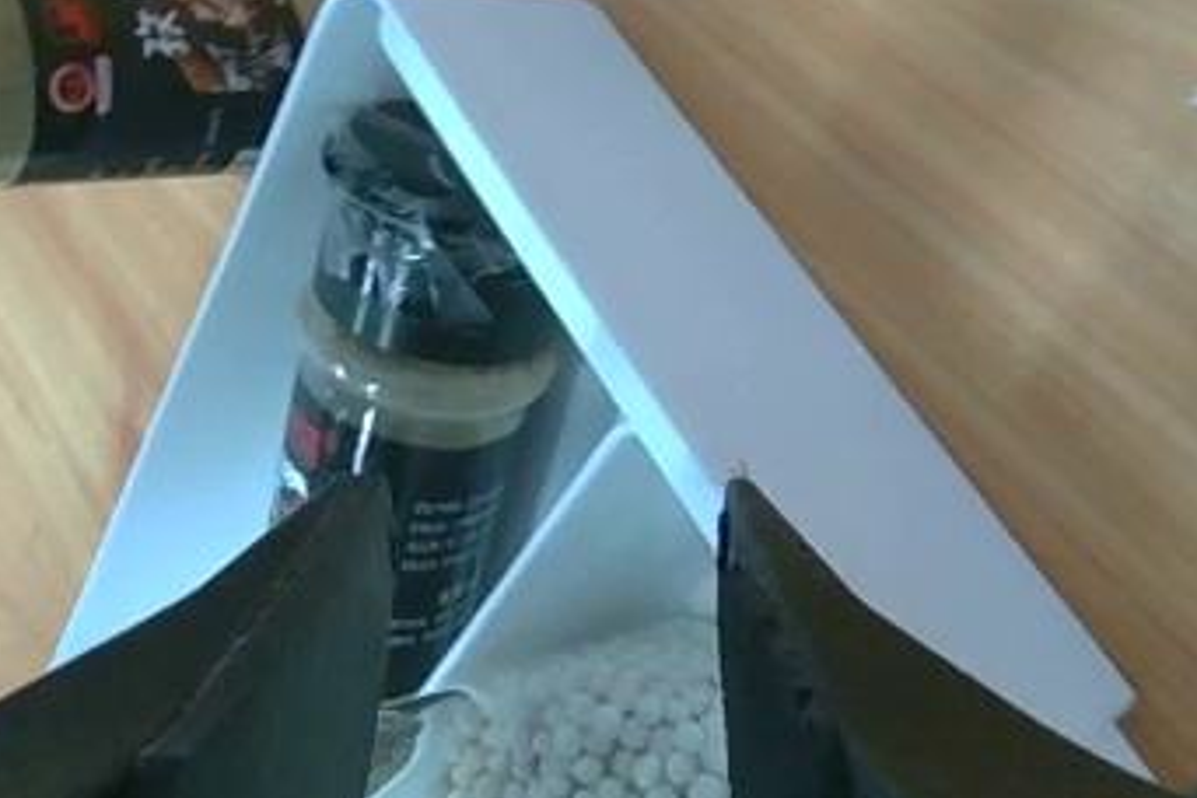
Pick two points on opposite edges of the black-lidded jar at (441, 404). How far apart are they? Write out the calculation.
Real size: about 3.5 cm
Endpoints: (294, 386), (527, 415)
Size in pixels = sqrt((527 - 294)^2 + (415 - 386)^2) = 235 px
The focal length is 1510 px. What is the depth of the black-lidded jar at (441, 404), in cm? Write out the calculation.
Depth = focal length * real size / size in pixels = 1510 * 3.5 / 235 = 22.5 cm
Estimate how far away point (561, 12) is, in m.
0.223
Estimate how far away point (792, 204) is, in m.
0.207
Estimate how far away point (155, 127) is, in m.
0.251
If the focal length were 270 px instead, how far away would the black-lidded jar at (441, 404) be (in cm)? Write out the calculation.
Depth = focal length * real size / size in pixels = 270 * 3.5 / 235 = 4.0 cm
